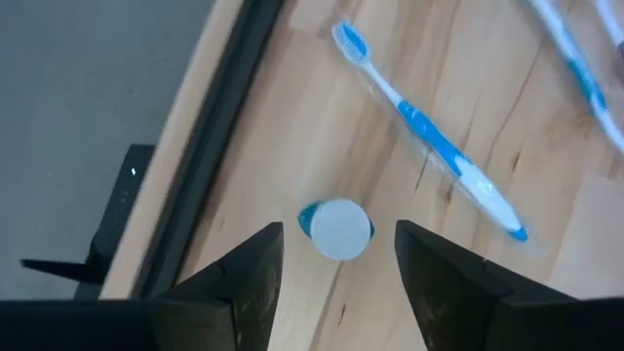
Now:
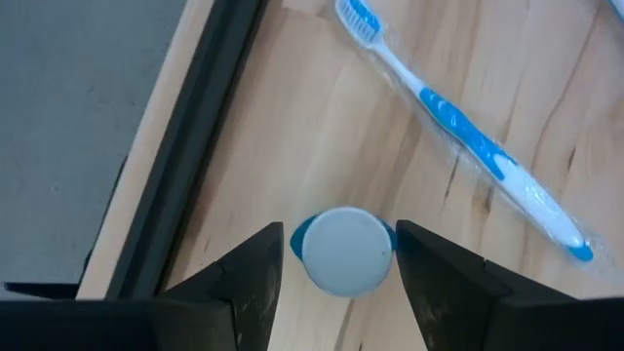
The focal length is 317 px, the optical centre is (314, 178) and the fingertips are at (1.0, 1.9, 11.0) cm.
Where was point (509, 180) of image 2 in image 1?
[465, 177]
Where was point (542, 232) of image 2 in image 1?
[490, 219]
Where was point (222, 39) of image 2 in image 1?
[240, 54]
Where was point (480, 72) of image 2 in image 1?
[447, 89]
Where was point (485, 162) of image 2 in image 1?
[447, 162]
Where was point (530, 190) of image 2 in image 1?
[482, 185]
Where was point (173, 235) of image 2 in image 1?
[194, 216]
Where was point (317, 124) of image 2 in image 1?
[314, 127]
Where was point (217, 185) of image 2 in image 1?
[232, 174]
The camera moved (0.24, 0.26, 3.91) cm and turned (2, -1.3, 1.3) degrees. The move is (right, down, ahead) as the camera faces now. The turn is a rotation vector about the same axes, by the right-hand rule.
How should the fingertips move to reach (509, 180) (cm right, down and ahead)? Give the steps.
Match in image 1: (465, 177)
Lens distortion: small
Without the rotation = (465, 177) rotated by (-2, 1.3, -1.3) degrees = (474, 185)
Shift in x = 474 - 509 = -35 px
Pixels from centre = 474 - 314 = 160 px
Depth = (focal length · move right - pixels from centre · move ahead) / shift = (317 · 0.24 - 160 · 3.91) / (-35) = (76.08 - 625.6) / (-35) = -549.52 / (-35) = 15.7 cm
Right of the camera = (x - centre x) · depth / focal length = (509 - 314) · 15.7 / 317 = 9.7 cm
Down from the camera = (y - centre y) · depth / focal length = (180 - 178) · 15.7 / 317 = 0.1 cm
Offset = (right, down, depth) - fingertips = (9.7, 0.1, 15.7) - (1.0, 1.9, 11.0) = (8.7, -1.8, 4.7) cm
Is that point where the fingertips would close? no
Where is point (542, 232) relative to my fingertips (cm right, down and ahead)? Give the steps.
Match in image 1: (490, 219)
Lens distortion: small
Without the rotation = (490, 219) rotated by (-2, 1.3, -1.3) degrees = (501, 227)
Shift in x = 501 - 542 = -41 px
Pixels from centre = 501 - 314 = 187 px
Depth = (focal length · move right - pixels from centre · move ahead) / shift = (317 · 0.24 - 187 · 3.91) / (-41) = (76.08 - 731.17) / (-41) = -655.09 / (-41) = 16.0 cm
Right of the camera ≈ 11.7 cm
Down from the camera ≈ 2.8 cm
Offset = (right, down, depth) - fingertips = (11.7, 2.8, 16.0) - (1.0, 1.9, 11.0) = (10.7, 0.9, 5.0) cm
Is that point where the fingertips would close? no
